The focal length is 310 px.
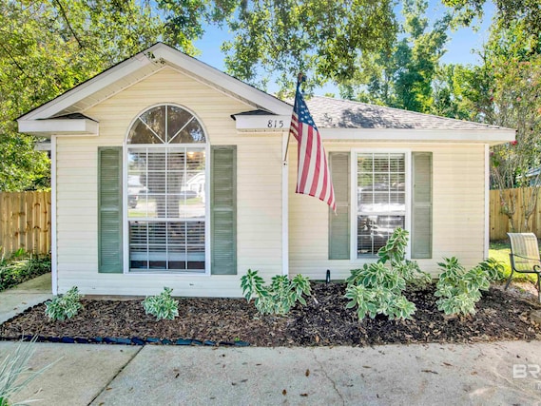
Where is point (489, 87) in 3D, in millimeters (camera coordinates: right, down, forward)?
(7767, -4118, 11059)

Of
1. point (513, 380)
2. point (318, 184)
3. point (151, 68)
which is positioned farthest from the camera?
point (151, 68)

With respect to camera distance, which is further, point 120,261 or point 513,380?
point 120,261

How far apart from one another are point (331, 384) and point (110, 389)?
6.58 ft

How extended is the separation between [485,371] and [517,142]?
986cm

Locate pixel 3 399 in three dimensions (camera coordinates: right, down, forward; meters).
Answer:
(-1.67, 1.23, 1.96)

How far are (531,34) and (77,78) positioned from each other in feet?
29.1

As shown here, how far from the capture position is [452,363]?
3.22 meters

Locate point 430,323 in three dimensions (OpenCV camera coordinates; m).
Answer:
(2.06, 1.56, 4.03)

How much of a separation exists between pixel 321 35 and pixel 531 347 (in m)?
5.92

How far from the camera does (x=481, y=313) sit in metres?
4.27

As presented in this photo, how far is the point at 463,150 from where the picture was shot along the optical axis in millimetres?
6030

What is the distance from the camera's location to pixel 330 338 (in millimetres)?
3752

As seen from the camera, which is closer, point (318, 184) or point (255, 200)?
point (318, 184)

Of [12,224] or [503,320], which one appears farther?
[12,224]

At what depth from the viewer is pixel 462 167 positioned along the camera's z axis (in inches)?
237

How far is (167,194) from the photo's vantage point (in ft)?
16.7

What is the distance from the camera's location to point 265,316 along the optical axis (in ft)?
14.2

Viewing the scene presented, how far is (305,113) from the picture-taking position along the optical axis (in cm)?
421

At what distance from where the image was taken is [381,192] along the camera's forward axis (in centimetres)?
601

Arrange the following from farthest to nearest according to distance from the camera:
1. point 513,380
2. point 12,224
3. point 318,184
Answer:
point 12,224 > point 318,184 > point 513,380

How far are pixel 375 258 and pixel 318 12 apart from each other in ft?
16.0

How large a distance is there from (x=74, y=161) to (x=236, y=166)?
8.86ft
